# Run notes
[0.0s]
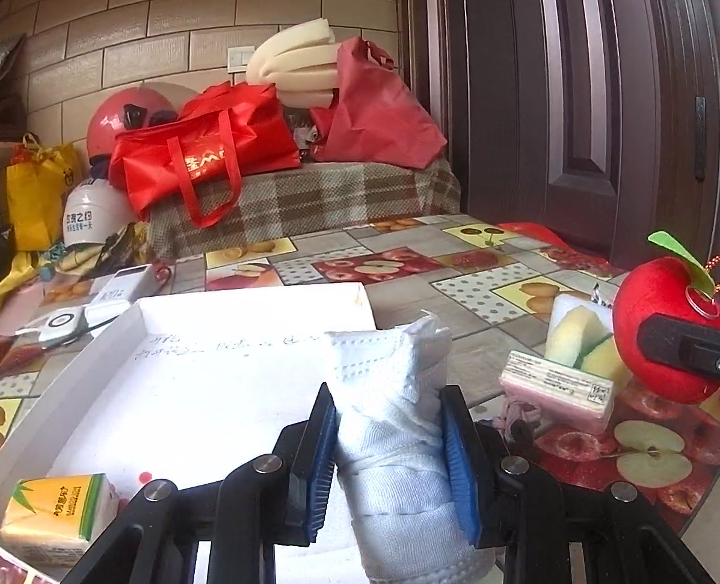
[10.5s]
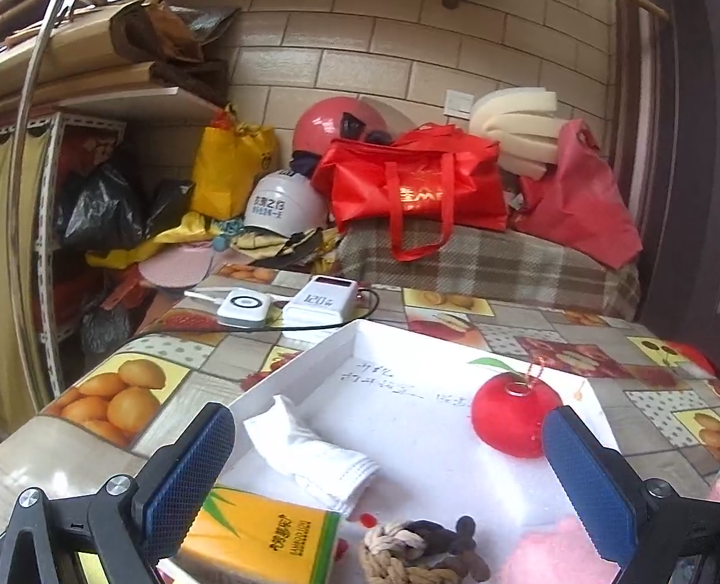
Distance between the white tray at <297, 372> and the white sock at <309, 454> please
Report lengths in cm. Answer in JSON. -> {"estimate_cm": 10.0}
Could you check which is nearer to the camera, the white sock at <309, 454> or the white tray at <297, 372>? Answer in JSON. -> {"estimate": "white sock"}
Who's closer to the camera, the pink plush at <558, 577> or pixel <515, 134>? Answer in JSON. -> {"estimate": "pink plush at <558, 577>"}
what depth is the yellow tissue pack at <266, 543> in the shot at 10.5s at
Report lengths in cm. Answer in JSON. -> {"estimate_cm": 12.9}
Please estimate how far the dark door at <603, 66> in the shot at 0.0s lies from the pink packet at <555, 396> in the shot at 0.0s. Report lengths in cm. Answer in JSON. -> {"estimate_cm": 83.4}
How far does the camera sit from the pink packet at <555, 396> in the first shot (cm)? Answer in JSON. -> {"estimate_cm": 18.5}
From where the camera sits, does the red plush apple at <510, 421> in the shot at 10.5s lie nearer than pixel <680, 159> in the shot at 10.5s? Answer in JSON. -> {"estimate": true}
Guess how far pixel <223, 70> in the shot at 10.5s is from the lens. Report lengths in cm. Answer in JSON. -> {"estimate_cm": 92.6}
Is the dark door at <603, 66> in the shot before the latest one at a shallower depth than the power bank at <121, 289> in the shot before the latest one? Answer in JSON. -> {"estimate": false}
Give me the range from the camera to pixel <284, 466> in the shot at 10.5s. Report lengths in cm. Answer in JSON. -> {"estimate_cm": 19.2}
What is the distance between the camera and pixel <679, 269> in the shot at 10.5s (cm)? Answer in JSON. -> {"estimate_cm": 70.1}
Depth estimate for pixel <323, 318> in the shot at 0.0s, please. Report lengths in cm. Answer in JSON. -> {"estimate_cm": 35.9}
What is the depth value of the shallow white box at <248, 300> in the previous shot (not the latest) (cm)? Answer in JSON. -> {"estimate_cm": 35.1}
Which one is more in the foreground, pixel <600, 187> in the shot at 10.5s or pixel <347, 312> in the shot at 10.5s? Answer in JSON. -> {"estimate": "pixel <347, 312> in the shot at 10.5s"}
